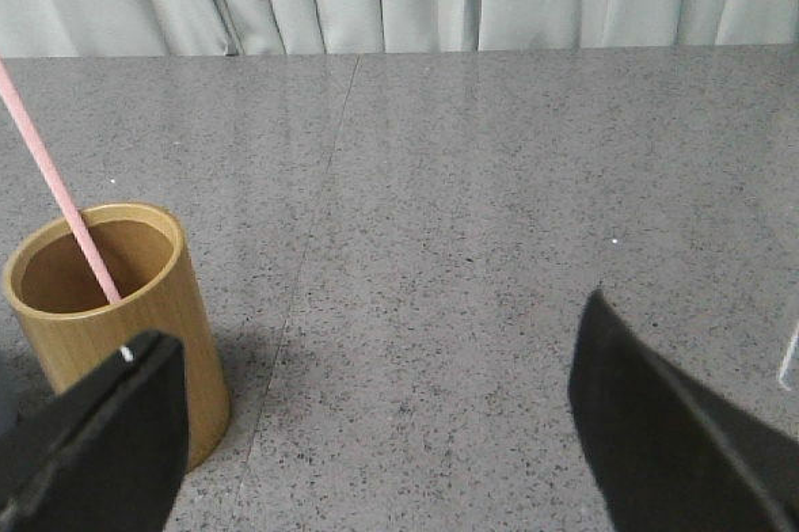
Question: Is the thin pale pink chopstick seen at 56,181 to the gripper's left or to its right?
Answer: Left.

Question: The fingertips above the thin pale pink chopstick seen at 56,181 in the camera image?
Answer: No.

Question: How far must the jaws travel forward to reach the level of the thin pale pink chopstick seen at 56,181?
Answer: 20.9 centimeters.

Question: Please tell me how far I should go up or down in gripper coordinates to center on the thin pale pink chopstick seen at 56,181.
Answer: Down 3.9 centimeters.

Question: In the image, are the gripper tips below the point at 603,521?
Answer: No.

